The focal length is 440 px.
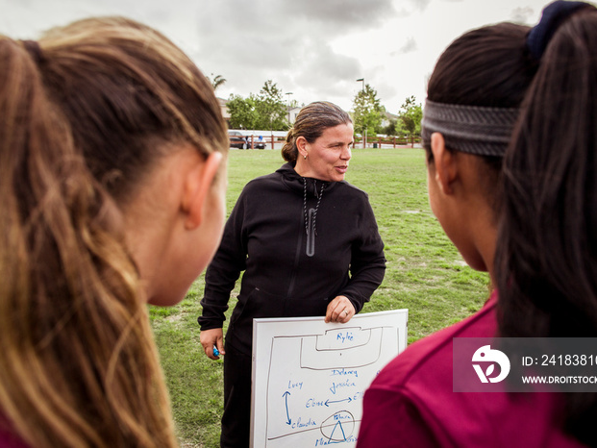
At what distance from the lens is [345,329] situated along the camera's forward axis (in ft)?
8.52

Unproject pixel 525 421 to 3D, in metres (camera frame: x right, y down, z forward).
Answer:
(0.44, 0.38, 0.85)

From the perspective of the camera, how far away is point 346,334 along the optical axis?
260 centimetres

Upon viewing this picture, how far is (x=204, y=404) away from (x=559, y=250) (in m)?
3.77

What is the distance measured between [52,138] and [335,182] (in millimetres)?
2201

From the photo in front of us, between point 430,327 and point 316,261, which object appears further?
point 430,327

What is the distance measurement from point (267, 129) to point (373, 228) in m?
58.0

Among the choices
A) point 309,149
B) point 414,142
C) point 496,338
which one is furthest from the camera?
point 414,142

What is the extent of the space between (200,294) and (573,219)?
19.7ft

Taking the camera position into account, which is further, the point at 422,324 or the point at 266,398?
the point at 422,324

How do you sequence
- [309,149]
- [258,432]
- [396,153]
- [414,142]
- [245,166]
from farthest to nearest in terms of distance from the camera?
1. [414,142]
2. [396,153]
3. [245,166]
4. [309,149]
5. [258,432]

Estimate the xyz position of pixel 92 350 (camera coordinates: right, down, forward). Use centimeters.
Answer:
(-34, 21, 73)

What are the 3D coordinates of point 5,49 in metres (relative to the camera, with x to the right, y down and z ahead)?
(-0.49, -0.29, 0.74)

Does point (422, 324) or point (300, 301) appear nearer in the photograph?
point (300, 301)

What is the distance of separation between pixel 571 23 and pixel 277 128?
2394 inches

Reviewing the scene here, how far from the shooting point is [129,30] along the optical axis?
90 cm

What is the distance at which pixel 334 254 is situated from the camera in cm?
263

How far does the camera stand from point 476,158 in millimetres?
1031

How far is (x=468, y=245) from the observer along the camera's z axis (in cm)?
119

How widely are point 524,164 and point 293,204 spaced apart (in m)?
1.90

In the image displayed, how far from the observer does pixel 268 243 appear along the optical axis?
258cm

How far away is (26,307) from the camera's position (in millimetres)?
686

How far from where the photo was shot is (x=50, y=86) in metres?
0.77
